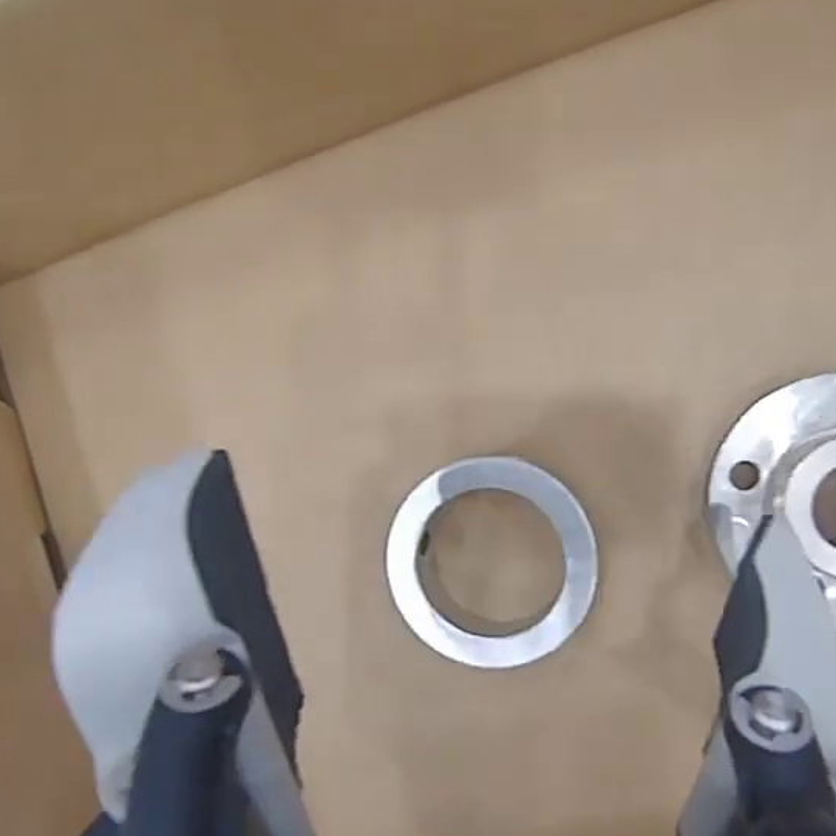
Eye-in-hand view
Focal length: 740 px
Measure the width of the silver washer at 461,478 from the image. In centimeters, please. 4.9 cm
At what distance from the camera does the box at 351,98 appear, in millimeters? 171 mm
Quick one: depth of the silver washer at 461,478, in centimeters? 17.0 cm
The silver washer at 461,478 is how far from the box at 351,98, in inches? 3.7 in
